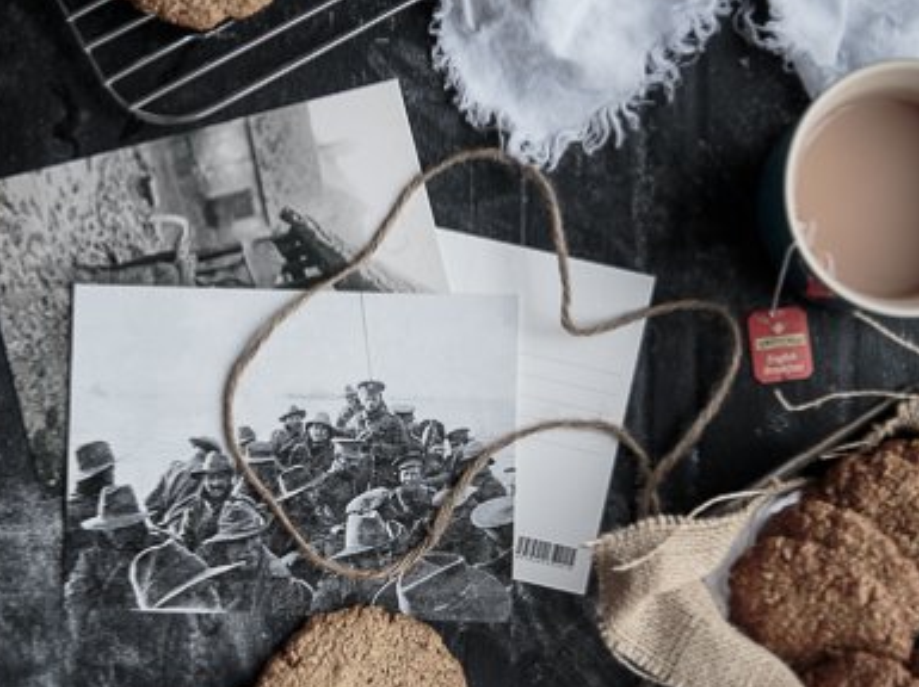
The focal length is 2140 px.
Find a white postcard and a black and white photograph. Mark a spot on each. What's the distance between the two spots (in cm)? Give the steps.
White postcard: at (559, 392), depth ~ 71.4 cm
Black and white photograph: at (199, 225), depth ~ 70.6 cm
Offset across the image ~ 13.1 cm
Depth offset = 71.4 - 70.6 = 0.8 cm
Distance = sqrt(offset across the image**2 + depth offset**2) = sqrt(13.1**2 + 0.8**2) = 13.1 cm
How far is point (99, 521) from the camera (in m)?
0.701
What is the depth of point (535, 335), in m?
0.712
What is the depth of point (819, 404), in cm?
72.3
